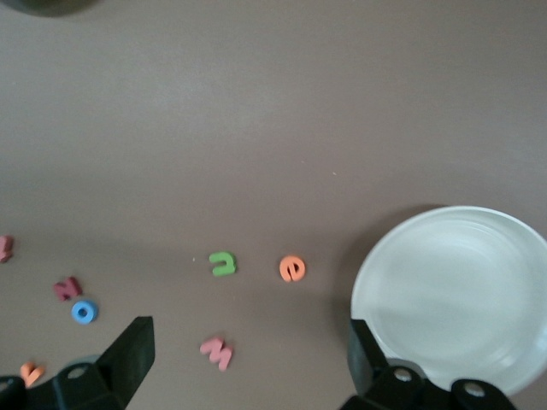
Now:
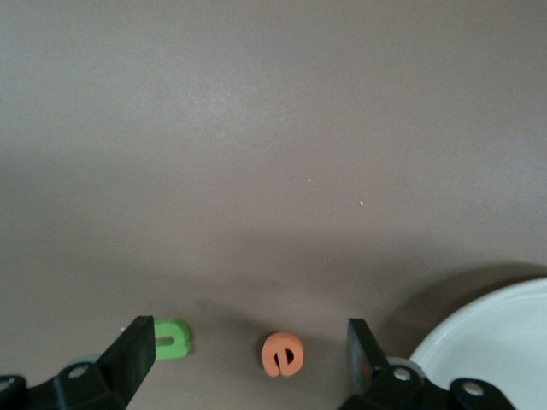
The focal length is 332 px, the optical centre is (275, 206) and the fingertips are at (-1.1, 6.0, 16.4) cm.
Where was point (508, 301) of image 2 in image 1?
[417, 224]
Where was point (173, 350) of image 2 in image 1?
[226, 269]
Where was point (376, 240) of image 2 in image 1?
[344, 195]
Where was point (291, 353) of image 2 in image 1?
[297, 265]
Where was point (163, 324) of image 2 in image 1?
[219, 253]
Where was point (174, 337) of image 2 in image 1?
[226, 261]
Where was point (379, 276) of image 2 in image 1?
[348, 216]
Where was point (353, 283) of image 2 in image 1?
[333, 221]
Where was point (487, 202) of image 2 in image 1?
[409, 168]
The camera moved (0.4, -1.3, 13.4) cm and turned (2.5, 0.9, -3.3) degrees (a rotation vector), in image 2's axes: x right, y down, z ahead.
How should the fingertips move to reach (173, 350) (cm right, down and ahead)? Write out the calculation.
In image 1: (226, 269)
Lens distortion: small
Without the rotation = (226, 269) rotated by (-2.5, -0.9, 3.3) degrees = (216, 281)
Disparity in y = 281 - 350 = -69 px
Pixels from centre = 281 - 206 = 75 px
Depth = (focal length * move down - pixels from centre * move ahead) / disparity = (332 * (-1.3) - 75 * 13.4) / (-69) = (-431.6 - 1005) / (-69) = -1436.6 / (-69) = 20.8 cm
Right of the camera ≈ -6.5 cm
Down from the camera ≈ 9.1 cm
Offset = (right, down, depth) - fingertips = (-6.5, 9.1, 20.8) - (-1.1, 6.0, 16.4) = (-5.4, 3.1, 4.4) cm
Between the fingers? no
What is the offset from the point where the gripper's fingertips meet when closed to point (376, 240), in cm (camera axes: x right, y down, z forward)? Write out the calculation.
In image 1: (344, 195)
Lens distortion: small
Without the rotation = (344, 195) rotated by (-2.5, -0.9, 3.3) degrees = (339, 213)
Disparity in x = 339 - 376 = -37 px
Pixels from centre = 339 - 275 = 64 px
Depth = (focal length * move right - pixels from centre * move ahead) / disparity = (332 * 0.4 - 64 * 13.4) / (-37) = (132.8 - 857.6) / (-37) = -724.8 / (-37) = 19.6 cm
Right of the camera = (x - centre x) * depth / focal length = (376 - 275) * 19.6 / 332 = 6.0 cm
Down from the camera = (y - centre y) * depth / focal length = (240 - 206) * 19.6 / 332 = 2.0 cm
Offset = (right, down, depth) - fingertips = (6.0, 2.0, 19.6) - (-1.1, 6.0, 16.4) = (7.1, -4.0, 3.2) cm
Between the fingers? no
